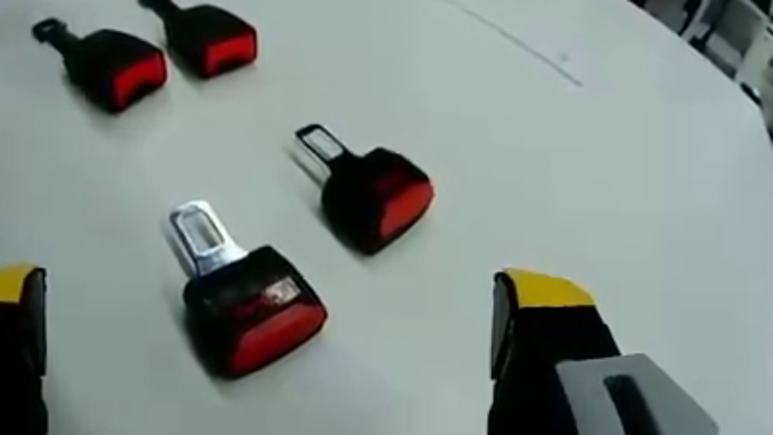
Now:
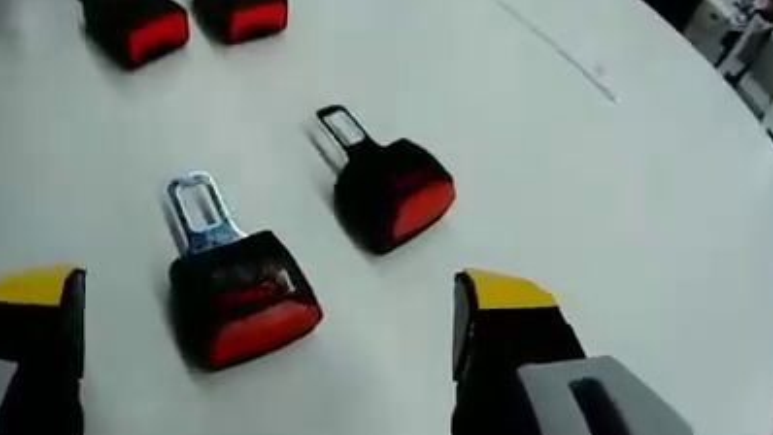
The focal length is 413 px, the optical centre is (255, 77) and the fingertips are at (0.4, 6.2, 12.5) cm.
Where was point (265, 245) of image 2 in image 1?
[266, 259]
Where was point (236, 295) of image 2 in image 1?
[246, 307]
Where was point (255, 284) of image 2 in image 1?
[262, 295]
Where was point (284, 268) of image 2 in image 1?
[288, 277]
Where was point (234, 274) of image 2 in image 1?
[241, 288]
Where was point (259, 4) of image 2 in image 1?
[230, 37]
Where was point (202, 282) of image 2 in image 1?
[213, 299]
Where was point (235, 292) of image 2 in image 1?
[245, 304]
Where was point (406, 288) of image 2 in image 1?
[399, 281]
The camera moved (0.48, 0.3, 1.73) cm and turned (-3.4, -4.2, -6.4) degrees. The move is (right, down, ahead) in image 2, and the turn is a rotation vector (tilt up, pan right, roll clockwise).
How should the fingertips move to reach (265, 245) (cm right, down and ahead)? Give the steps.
In image 1: (266, 259)
Lens distortion: too large to triangulate
Estimated depth ≈ 15.3 cm
Right of the camera ≈ 0.4 cm
Down from the camera ≈ 6.6 cm
From the fingertips = (right, down, depth) - fingertips = (0.4, 6.6, 15.3) - (0.4, 6.2, 12.5) = (0.0, 0.4, 2.8) cm
Between the fingers? no
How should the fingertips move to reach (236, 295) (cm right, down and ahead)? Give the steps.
In image 1: (246, 307)
Lens distortion: too large to triangulate
Estimated depth ≈ 13.5 cm
Right of the camera ≈ -0.7 cm
Down from the camera ≈ 7.9 cm
From the fingertips = (right, down, depth) - fingertips = (-0.7, 7.9, 13.5) - (0.4, 6.2, 12.5) = (-1.1, 1.7, 1.0) cm
Between the fingers? maybe
